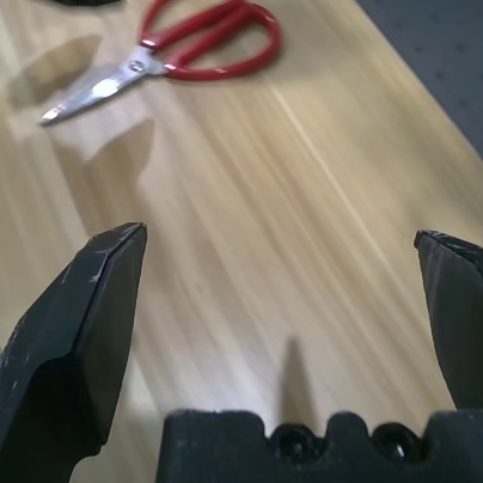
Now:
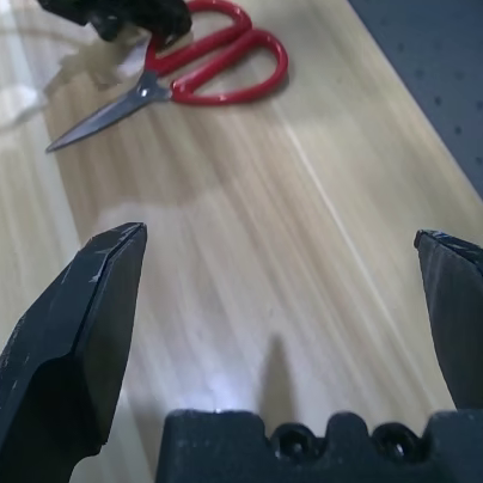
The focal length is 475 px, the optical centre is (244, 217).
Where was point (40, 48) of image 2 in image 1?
[24, 29]
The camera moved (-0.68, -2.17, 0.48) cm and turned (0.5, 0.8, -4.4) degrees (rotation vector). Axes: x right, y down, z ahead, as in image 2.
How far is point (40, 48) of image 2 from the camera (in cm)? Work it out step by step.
Match in image 1: (24, 29)
Lens distortion: small
Without the rotation = (24, 29) rotated by (-0.5, -0.8, 4.4) degrees = (32, 16)
Disparity in y = 16 - 48 = -32 px
Pixels from centre = 16 - 217 = -201 px
Depth = (focal length × move down - pixels from centre × move ahead) / disparity = (475 × (-2.17) - (-201) × 0.48) / (-32) = (-1030.75 - (-96.48)) / (-32) = -934.27 / (-32) = 29.2 cm
